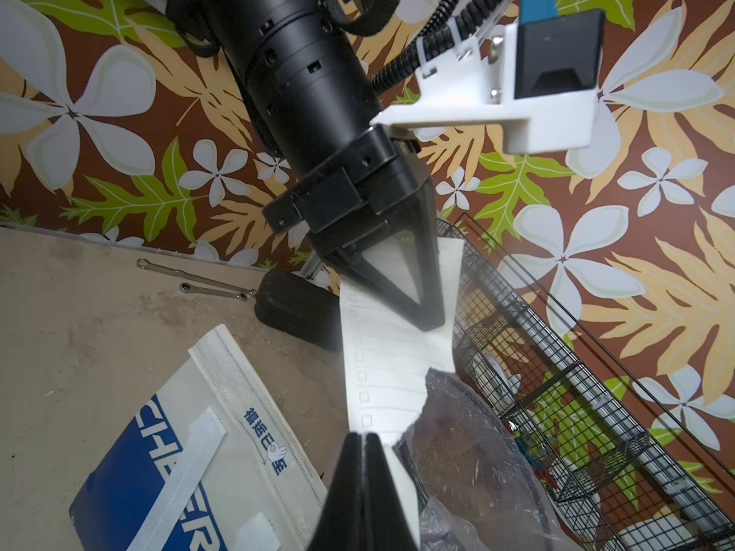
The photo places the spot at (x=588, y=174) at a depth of 21.5 inches.
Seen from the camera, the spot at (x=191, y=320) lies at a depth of 22.7 inches.
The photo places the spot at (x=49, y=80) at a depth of 16.9 inches.
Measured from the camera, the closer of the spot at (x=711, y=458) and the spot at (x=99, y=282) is the spot at (x=711, y=458).
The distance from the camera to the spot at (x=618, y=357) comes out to 19.5 inches.
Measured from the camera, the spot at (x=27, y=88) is 16.7 inches away.
